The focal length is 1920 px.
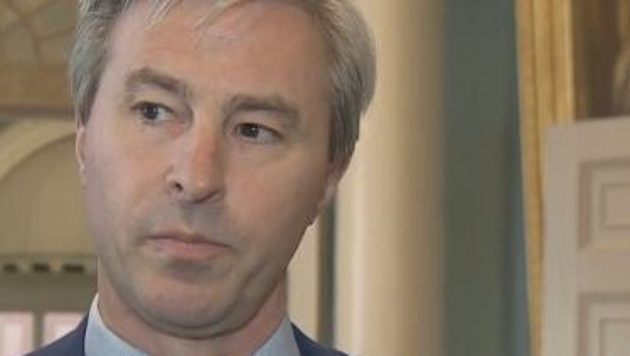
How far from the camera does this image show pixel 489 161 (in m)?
12.0

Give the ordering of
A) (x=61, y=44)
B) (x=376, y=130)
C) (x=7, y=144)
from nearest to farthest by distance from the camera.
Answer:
(x=376, y=130)
(x=61, y=44)
(x=7, y=144)

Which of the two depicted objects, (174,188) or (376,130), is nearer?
(174,188)

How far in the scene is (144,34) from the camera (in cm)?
181

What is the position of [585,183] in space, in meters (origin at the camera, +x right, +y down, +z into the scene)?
(0.94, 0.02, 6.75)

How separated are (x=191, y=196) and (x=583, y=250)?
5.10m

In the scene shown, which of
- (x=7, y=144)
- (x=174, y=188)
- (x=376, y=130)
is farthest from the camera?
(x=7, y=144)

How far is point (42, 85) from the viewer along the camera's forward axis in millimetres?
11512

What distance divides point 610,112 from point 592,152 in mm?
774

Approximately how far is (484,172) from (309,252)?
171cm

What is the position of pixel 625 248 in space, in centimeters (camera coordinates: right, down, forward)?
(104, 24, 651)

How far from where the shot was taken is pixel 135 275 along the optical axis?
1.80 m

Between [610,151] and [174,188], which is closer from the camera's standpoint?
[174,188]

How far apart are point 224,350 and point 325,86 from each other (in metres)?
0.27

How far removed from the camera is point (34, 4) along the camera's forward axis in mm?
11547

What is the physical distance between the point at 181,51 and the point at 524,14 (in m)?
6.08

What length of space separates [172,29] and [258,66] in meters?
0.09

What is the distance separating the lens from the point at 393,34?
30.7 ft

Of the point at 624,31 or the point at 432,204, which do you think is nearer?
the point at 624,31

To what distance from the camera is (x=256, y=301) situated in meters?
1.82

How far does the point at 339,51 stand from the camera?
1.91 m

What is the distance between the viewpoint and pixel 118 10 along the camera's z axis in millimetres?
1857

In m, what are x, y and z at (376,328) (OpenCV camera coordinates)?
(0.30, 0.73, 9.39)
